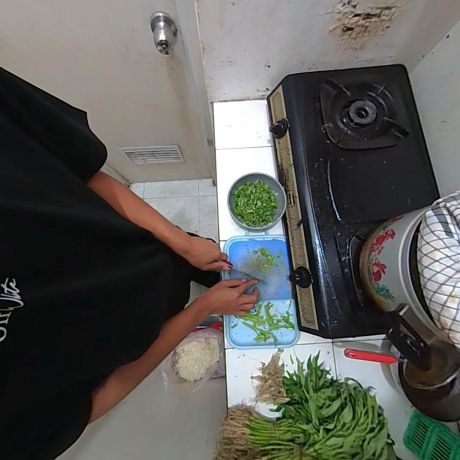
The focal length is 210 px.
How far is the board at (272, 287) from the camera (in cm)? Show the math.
Edges: (257, 235), (262, 347)
True size ≈ 31.7 cm
Size in the image = √((262 − 257)² + (347 − 235)²) = 112 px
Distance from the camera = focal length × true size / size in the image = 210 × 31.7 / 112 = 59.4 cm
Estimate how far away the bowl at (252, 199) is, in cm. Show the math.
Edges: (227, 202), (286, 202)
True size ≈ 17.2 cm
Size in the image = 286 − 227 = 59 px
Distance from the camera = focal length × true size / size in the image = 210 × 17.2 / 59 = 61.2 cm
